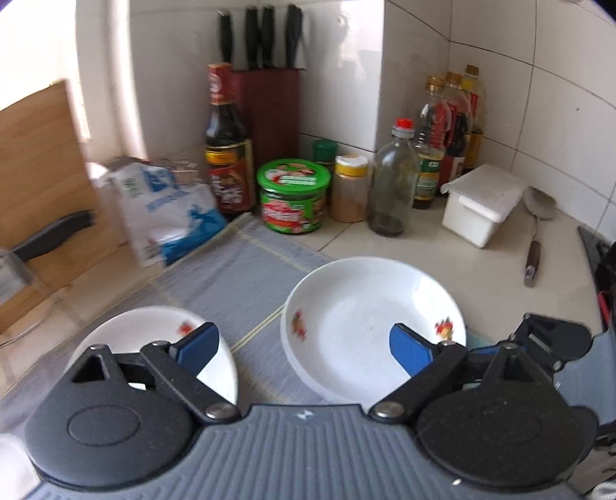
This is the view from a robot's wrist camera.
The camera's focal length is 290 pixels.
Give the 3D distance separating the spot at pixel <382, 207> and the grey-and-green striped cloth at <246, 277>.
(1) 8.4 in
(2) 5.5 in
1
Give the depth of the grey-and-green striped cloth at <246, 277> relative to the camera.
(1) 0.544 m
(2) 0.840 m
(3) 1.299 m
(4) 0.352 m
4
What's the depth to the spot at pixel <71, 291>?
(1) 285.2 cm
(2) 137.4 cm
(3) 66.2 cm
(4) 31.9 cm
4
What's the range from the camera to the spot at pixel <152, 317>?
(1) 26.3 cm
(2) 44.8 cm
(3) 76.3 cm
1
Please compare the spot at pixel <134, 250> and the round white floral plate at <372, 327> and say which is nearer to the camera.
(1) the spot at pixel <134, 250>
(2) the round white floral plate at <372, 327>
2
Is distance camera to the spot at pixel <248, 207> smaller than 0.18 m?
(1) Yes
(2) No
2
